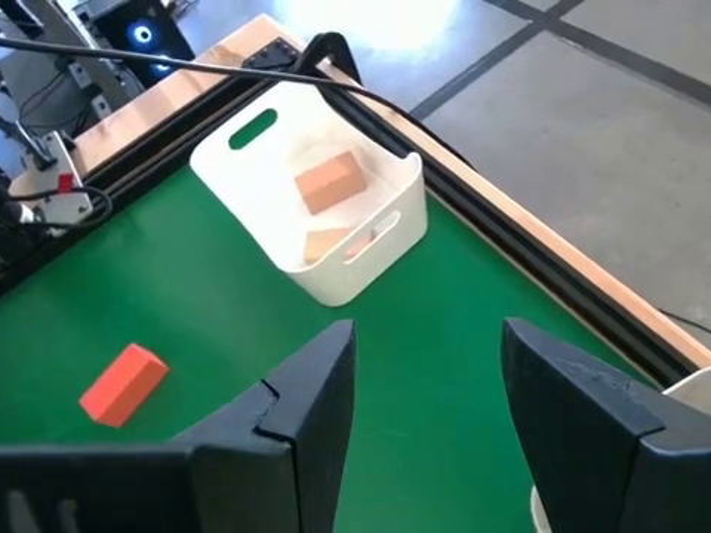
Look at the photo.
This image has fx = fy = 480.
The tan block near (328, 181) sits 0.45 metres from the camera.
Comparing the point at (419, 436) and the point at (612, 160), the smaller distance from the camera belongs to the point at (419, 436).
Seen from the camera, the point at (280, 123) lies at a depth of 0.48 metres.
When the point at (606, 116) and the point at (242, 61) are compared by distance to the camera, the closer is the point at (242, 61).
Measured in 3D, the distance from the point at (606, 116) to the tan block near (328, 181) is 1.31 metres.
Of the point at (630, 135) and the point at (251, 397), the more remote from the camera is the point at (630, 135).
